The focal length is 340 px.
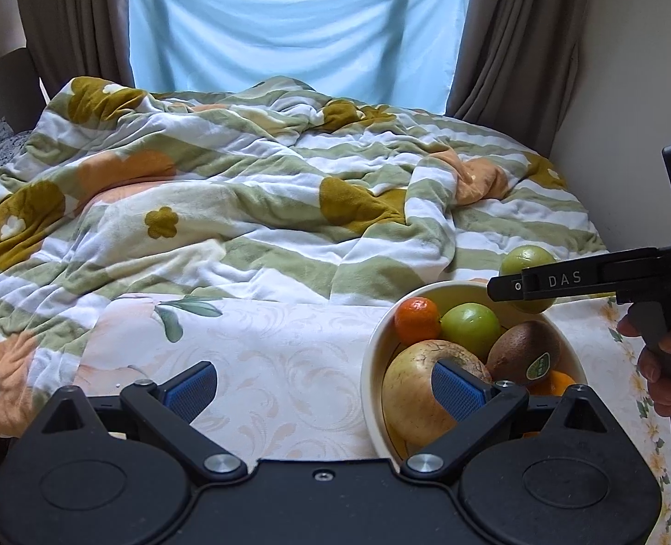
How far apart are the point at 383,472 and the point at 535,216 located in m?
0.846

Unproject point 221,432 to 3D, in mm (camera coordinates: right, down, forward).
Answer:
(-78, 109, 208)

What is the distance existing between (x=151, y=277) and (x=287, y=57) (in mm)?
1033

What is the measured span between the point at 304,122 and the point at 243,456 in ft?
2.820

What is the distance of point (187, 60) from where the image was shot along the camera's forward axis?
1079 mm

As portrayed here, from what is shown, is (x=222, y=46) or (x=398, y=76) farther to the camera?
(x=398, y=76)

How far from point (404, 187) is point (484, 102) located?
0.729 meters

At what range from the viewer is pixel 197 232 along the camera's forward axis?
0.571 m

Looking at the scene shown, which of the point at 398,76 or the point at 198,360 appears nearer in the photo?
the point at 198,360

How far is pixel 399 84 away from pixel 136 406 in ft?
4.673

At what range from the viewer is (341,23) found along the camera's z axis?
40.61 inches

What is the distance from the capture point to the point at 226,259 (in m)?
0.558

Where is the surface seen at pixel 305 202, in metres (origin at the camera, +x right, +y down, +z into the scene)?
(-0.053, -0.126, 0.613)

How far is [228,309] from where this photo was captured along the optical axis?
0.285 metres

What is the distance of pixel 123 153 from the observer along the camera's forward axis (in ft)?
1.993

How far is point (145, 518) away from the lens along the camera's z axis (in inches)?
1.54

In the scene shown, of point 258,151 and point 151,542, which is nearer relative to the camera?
point 151,542

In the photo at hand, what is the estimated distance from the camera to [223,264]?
0.544 meters

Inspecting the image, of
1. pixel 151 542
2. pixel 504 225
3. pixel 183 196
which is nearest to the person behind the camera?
pixel 151 542

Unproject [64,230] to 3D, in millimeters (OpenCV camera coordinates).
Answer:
(-586, -99, 575)

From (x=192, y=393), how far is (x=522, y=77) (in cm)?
140.4

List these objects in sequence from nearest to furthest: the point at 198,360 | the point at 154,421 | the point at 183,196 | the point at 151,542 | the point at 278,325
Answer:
the point at 151,542 < the point at 154,421 < the point at 198,360 < the point at 278,325 < the point at 183,196

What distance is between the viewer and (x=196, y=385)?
120 millimetres
